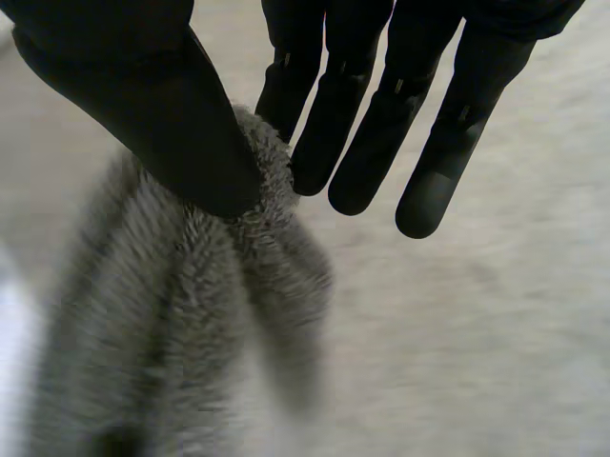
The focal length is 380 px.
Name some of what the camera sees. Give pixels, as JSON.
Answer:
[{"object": "fuzzy grey cloth", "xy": [192, 333]}]

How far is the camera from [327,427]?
1.677ft

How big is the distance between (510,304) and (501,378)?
0.101 m

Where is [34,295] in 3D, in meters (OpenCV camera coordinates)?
(-0.429, 0.113, 0.597)

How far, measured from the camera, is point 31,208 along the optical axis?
0.633 meters

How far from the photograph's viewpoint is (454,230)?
0.554 m

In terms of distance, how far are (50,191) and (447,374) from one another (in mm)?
694

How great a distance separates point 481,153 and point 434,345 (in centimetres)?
29.8

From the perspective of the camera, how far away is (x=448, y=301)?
1.748 feet

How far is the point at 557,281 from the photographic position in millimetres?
525

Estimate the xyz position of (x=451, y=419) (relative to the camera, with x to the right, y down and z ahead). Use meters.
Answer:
(0.201, 0.261, 0.499)

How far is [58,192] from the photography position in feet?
2.081

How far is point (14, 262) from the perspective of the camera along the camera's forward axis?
61.4 centimetres

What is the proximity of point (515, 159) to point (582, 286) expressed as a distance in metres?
0.204

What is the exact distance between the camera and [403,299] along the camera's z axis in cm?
54.0
